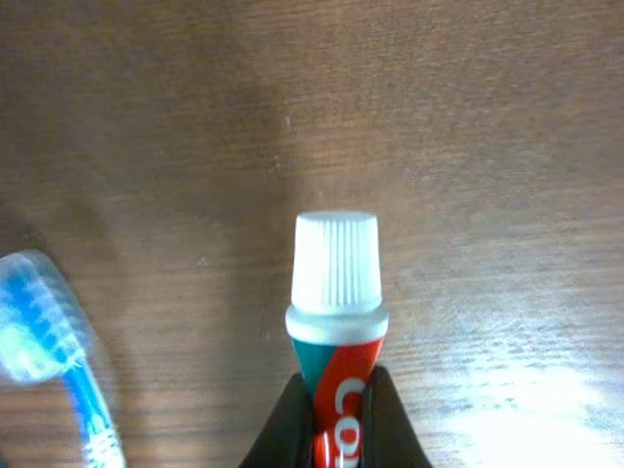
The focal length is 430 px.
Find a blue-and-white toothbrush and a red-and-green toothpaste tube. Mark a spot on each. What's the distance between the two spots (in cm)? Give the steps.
Blue-and-white toothbrush: pixel (27, 326), depth ≈ 12.0 cm
Red-and-green toothpaste tube: pixel (337, 317), depth ≈ 7.8 cm
Offset in the image plane ≈ 8.6 cm
Depth offset = 12.0 - 7.8 = 4.2 cm
Straight-line distance = √(offset in the image plane² + depth offset²) = √(8.6² + 4.2²) = 9.6 cm
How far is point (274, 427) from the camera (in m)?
0.068
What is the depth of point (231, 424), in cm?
14.4
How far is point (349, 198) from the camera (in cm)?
12.5
